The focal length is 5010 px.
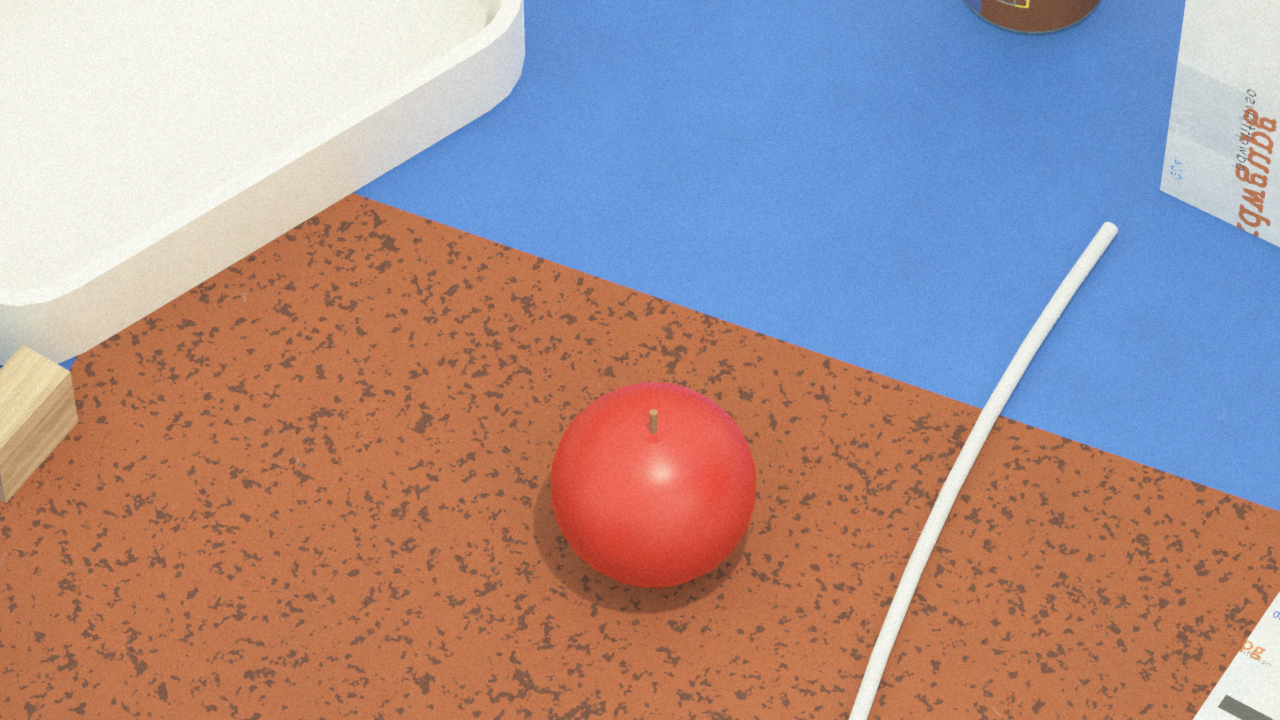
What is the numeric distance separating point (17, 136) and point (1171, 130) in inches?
15.48

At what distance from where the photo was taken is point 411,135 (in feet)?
5.60

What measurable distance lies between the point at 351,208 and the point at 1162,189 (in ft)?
0.91

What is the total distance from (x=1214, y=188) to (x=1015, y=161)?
71 millimetres

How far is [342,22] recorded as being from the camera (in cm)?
174.7

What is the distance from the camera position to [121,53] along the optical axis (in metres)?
1.74

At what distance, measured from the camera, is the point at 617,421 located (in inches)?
62.20

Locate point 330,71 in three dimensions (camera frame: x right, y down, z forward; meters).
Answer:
(-0.107, -0.100, 1.734)

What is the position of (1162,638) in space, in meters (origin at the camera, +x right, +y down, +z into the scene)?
(0.167, 0.089, 1.603)

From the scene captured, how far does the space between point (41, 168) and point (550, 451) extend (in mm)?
209

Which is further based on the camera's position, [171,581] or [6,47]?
[6,47]

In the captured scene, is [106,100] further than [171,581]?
Yes

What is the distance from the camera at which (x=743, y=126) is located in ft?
5.66

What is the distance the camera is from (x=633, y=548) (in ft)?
5.17

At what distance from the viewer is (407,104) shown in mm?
1692

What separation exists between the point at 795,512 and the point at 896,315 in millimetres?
88

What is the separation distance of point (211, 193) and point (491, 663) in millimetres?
191

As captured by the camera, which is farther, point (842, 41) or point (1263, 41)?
point (842, 41)

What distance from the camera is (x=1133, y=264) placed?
169.1cm

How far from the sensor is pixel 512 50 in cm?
171.8

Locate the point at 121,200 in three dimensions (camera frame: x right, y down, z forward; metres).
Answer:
(-0.176, -0.054, 1.702)
